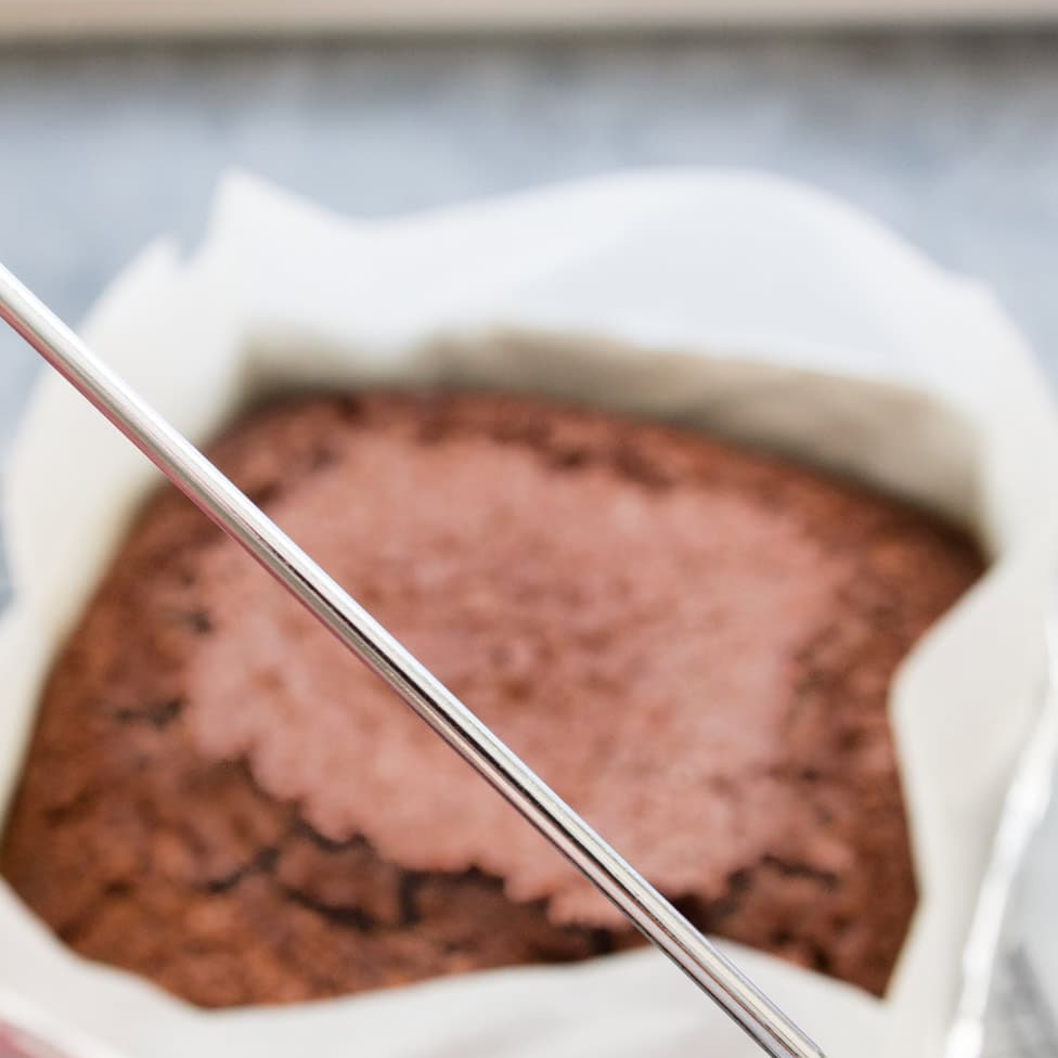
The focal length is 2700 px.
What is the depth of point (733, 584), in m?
0.520
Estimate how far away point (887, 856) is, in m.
0.498
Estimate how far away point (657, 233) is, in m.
0.570
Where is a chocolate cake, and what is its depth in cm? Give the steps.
Pixel: (552, 640)
Edge pixels: (20, 785), (975, 573)
Span in pixels = √((975 − 20)² + (785 − 573)²) = 978 px
True span ≈ 18.5 cm
Distance = focal length × true span / span in pixels = 2700 × 18.5 / 978 = 51.1 cm
